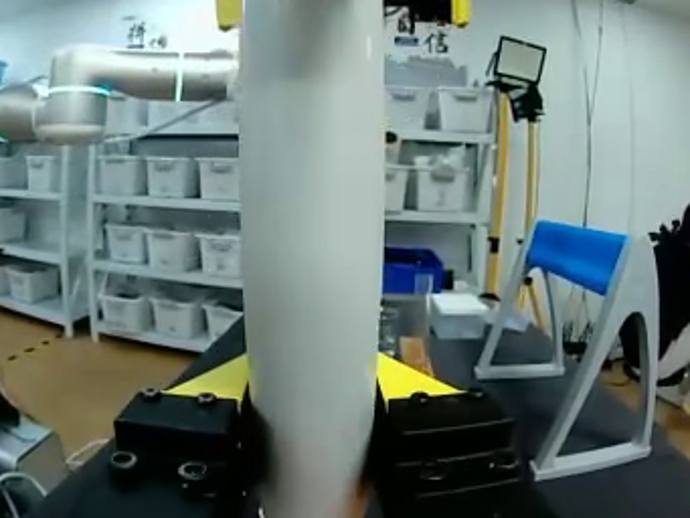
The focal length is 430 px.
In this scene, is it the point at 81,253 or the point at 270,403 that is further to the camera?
the point at 81,253

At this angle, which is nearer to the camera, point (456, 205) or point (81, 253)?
point (456, 205)

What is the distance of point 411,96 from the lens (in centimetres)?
210.8

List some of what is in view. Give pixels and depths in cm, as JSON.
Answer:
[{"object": "white pipette", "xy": [312, 215], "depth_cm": 6.2}]

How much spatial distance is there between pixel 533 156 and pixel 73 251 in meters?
3.062

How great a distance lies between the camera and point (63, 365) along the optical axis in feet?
6.685

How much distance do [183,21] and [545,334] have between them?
2.998 metres

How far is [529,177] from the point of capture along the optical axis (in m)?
2.196

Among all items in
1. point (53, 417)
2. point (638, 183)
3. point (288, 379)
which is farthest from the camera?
point (638, 183)

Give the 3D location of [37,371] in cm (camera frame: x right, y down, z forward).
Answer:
(-168.8, 69.8, 188.6)

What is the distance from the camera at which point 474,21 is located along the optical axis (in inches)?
96.76

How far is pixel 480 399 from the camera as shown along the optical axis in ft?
0.258

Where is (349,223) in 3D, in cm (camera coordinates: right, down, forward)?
(0.1, -0.5, 6.4)

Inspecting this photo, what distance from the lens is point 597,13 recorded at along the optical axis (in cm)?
236.1

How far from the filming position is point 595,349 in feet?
1.213

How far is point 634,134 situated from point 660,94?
0.460m

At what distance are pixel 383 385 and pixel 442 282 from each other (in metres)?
2.204

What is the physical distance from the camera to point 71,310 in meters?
2.467
